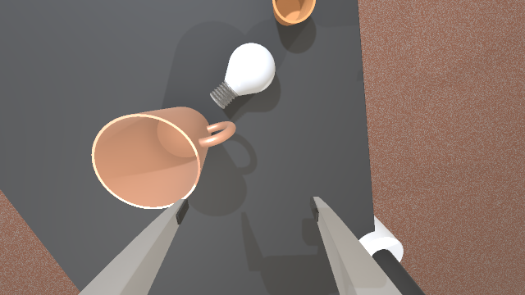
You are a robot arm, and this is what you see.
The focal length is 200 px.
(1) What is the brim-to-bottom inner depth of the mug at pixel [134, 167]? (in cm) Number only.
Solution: 11.4
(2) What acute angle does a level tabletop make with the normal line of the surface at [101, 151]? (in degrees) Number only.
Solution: 3
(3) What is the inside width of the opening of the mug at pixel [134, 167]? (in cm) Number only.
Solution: 8.9
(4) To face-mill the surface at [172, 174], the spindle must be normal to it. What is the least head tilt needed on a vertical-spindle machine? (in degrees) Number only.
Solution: 86
